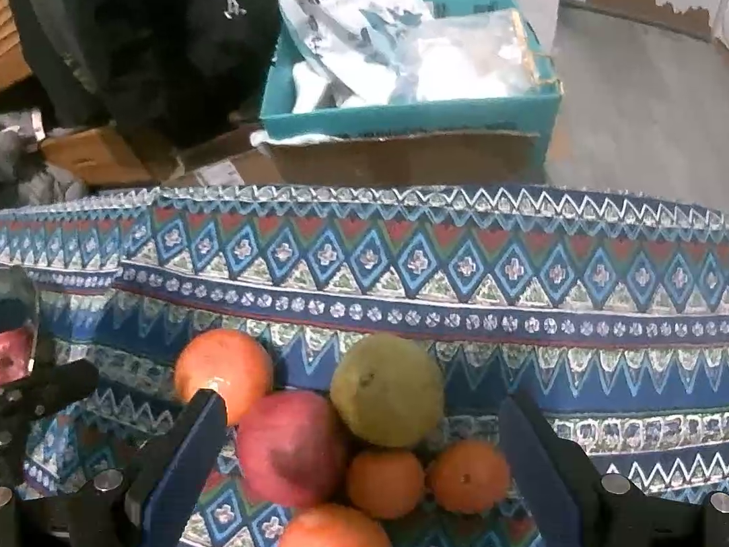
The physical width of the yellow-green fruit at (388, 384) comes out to 5.9 cm.
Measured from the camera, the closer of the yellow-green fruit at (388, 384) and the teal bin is the yellow-green fruit.
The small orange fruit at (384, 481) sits 21.7 cm from the camera.
